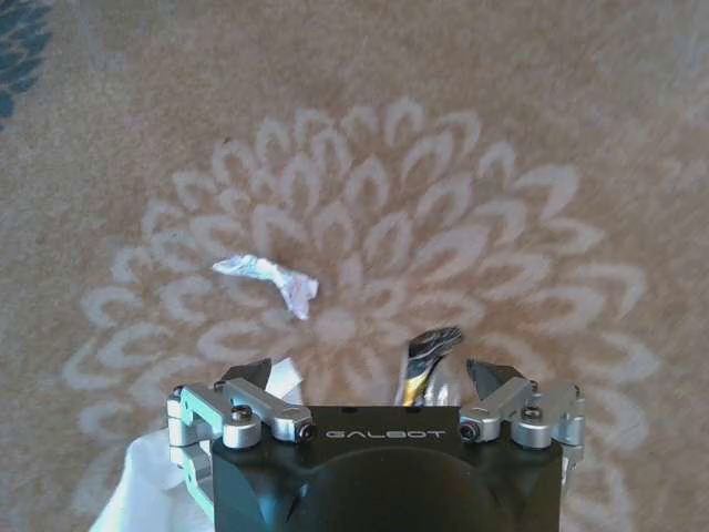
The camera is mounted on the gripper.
Of the pair the spot at pixel <228, 67> and the spot at pixel <641, 304>, the one farther out is the spot at pixel <228, 67>.
As for the spot at pixel <65, 343> and the spot at pixel <410, 376>, the farther away is the spot at pixel <65, 343>.
The segment joining the spot at pixel <65, 343> and the spot at pixel <410, 376> has a length of 30.2 centimeters.
Comparing the spot at pixel <528, 362> and the spot at pixel <81, 236>, the more distant object is the spot at pixel <81, 236>.
From where the picture was taken, the spot at pixel <530, 129> is about 38.0 centimeters away.
